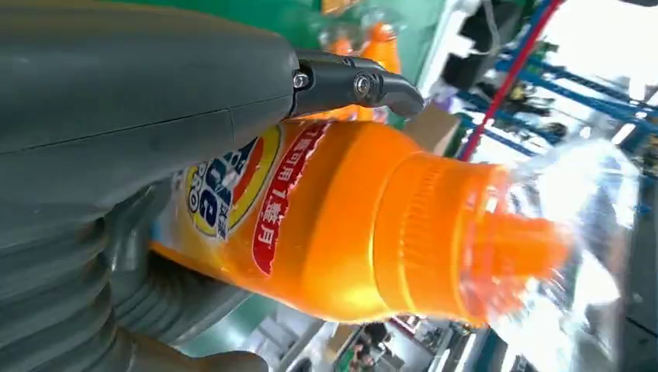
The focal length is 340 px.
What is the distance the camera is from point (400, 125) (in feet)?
3.154
